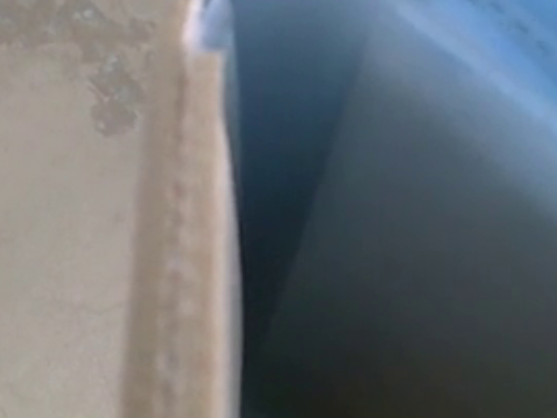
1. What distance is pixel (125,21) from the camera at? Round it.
53 cm.
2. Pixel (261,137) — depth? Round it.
Roughly 8 cm from the viewpoint.
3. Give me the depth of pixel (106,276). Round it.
Approximately 42 cm.
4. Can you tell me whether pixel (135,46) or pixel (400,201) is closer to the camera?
Pixel (400,201) is nearer the lens.
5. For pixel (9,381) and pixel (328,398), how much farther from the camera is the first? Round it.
Pixel (9,381) is farther by 26 cm.
